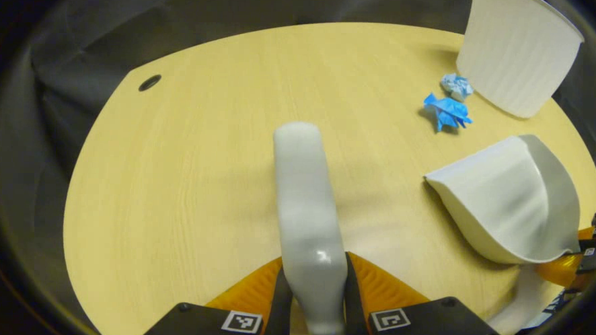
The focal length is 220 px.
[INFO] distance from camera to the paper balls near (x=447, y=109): 19.6 cm
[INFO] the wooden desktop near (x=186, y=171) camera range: 21.9 cm
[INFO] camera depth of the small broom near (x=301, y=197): 12.9 cm
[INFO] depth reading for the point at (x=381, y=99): 25.2 cm
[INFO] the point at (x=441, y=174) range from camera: 18.3 cm
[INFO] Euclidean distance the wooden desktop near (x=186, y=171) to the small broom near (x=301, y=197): 15.7 cm
